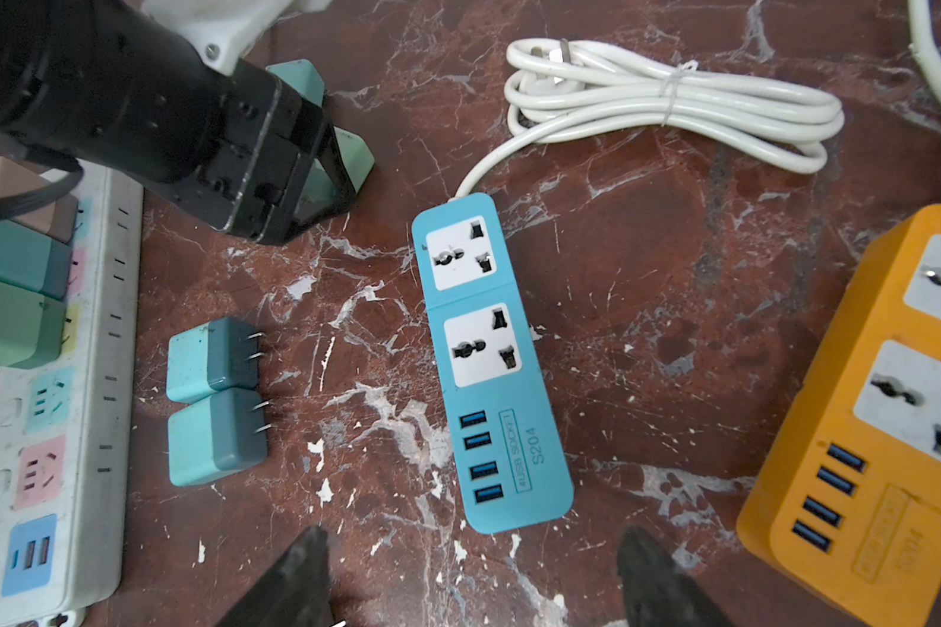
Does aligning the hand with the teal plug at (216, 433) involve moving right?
No.

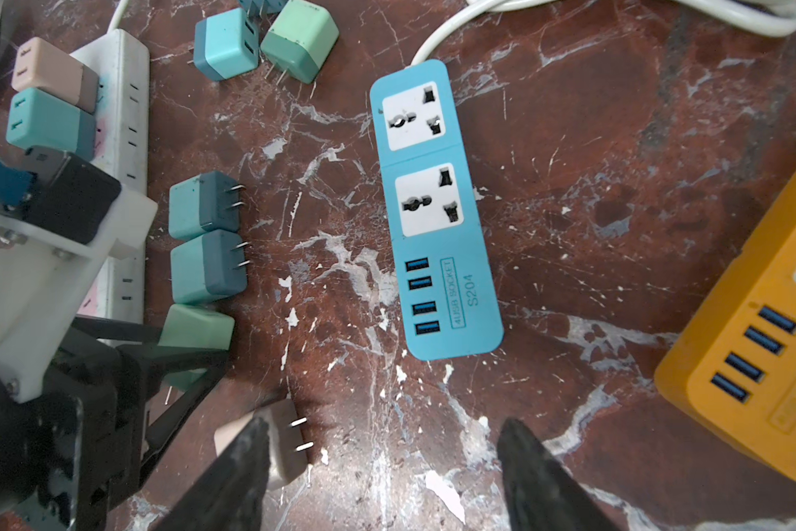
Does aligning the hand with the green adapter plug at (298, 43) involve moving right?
No.

